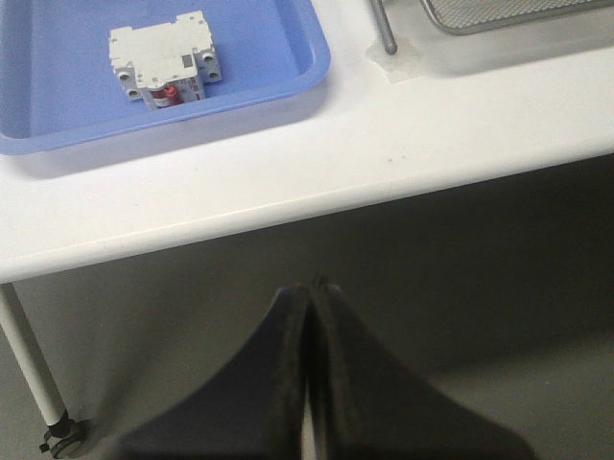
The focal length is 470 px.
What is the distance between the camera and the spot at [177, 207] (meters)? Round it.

Around 0.34 m.

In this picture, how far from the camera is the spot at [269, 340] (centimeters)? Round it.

Around 9 cm.

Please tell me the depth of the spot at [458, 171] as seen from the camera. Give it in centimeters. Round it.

Around 34 cm.

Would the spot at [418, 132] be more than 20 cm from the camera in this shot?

Yes.

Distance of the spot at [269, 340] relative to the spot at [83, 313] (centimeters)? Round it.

Around 102 cm.

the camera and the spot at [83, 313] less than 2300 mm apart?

Yes.

